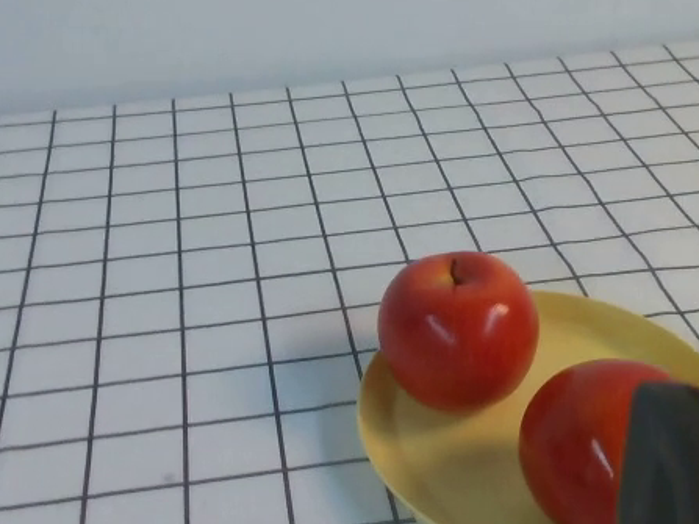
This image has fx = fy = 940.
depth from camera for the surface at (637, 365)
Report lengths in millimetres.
393mm.
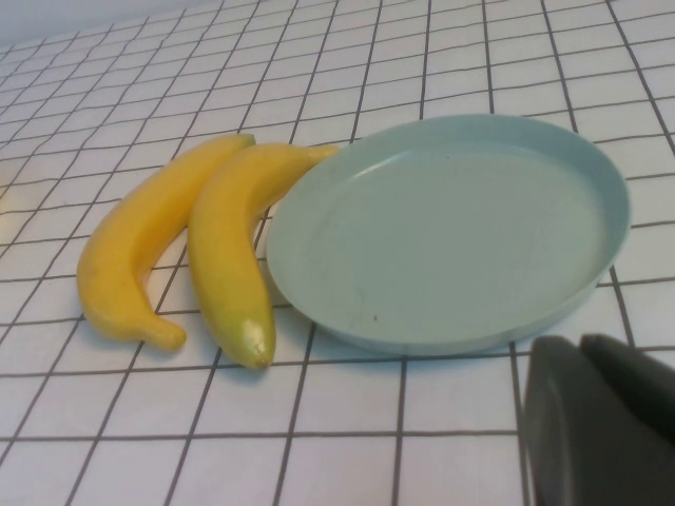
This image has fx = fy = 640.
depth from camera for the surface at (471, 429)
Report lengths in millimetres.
246mm.
